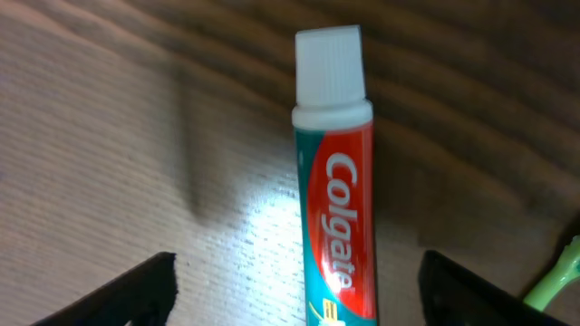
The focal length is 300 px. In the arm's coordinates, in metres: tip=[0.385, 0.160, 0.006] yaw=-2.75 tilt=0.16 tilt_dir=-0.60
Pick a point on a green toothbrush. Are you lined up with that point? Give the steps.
Green toothbrush: pixel (565, 273)
Spot straight below the gripper: (293, 242)
Error right in the image ≈ 0.094 m
Error up in the image ≈ -0.004 m
Image right, in the arm's axes = (cos(yaw), sin(yaw)) = (cos(-2.75), sin(-2.75)) = (-0.924, -0.382)
Image up, in the arm's axes = (-sin(yaw), cos(yaw)) = (0.382, -0.924)
Move = error right × image right + error up × image up = 0.094 × (-0.924, -0.382) + (-0.004) × (0.382, -0.924) = (-0.088, -0.032) m
Goal = tip + move = (0.385, 0.160) + (-0.088, -0.032) = (0.297, 0.128) m
Distance to move = √((-0.088)² + (-0.032)²) = 0.094 m
Lined up (within 0.02 m)? 0.094 ≥ 0.02, so no
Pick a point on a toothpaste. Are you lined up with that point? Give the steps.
Toothpaste: pixel (333, 111)
Spot straight below the gripper: (293, 242)
Error right in the image ≈ 0.011 m
Error up in the image ≈ 0.051 m
Image right, in the arm's axes = (cos(yaw), sin(yaw)) = (cos(-2.75), sin(-2.75)) = (-0.924, -0.382)
Image up, in the arm's axes = (-sin(yaw), cos(yaw)) = (0.382, -0.924)
Move = error right × image right + error up × image up = 0.011 × (-0.924, -0.382) + 0.051 × (0.382, -0.924) = (0.009, -0.051) m
Goal = tip + move = (0.385, 0.160) + (0.009, -0.051) = (0.394, 0.109) m
Distance to move = √(0.009² + (-0.051)²) = 0.052 m
Lined up (within 0.02 m)? 0.052 ≥ 0.02, so no
